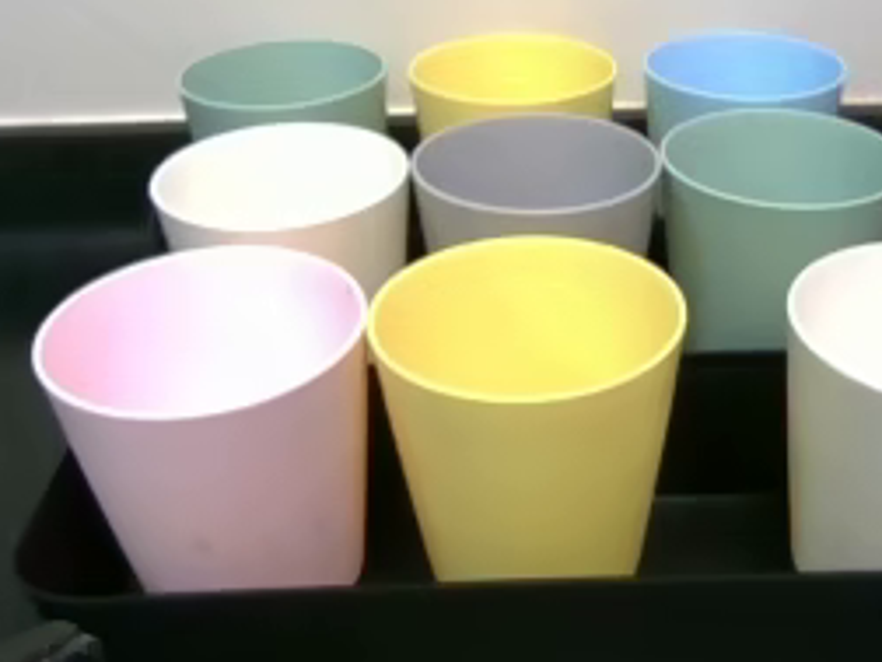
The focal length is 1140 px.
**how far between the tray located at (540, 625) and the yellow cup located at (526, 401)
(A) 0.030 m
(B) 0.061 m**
(B)

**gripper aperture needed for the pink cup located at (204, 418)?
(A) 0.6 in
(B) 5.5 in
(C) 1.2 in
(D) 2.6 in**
(D)

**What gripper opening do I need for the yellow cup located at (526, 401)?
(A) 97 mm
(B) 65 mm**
(B)

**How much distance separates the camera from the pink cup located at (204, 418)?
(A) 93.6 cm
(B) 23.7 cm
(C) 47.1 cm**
(B)

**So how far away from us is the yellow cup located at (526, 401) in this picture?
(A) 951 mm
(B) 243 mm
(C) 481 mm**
(B)

